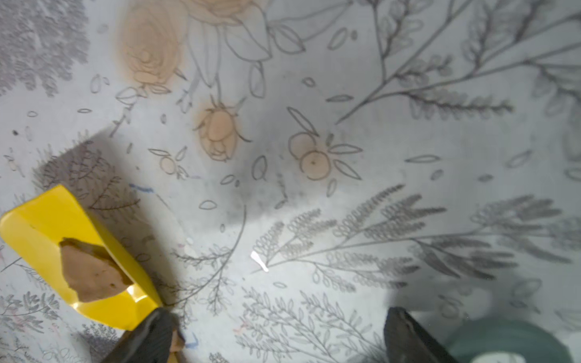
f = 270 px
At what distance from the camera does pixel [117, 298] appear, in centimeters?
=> 14.7 centimeters from the camera.
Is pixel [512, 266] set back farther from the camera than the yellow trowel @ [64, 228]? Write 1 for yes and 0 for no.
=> 0
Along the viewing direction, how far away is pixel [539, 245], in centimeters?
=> Depth: 8.5 centimeters.
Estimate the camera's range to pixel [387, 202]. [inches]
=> 3.7 inches from the camera.
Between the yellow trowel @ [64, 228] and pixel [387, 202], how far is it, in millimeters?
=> approx 146 millimeters
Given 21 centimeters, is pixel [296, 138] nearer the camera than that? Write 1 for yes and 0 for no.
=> 1
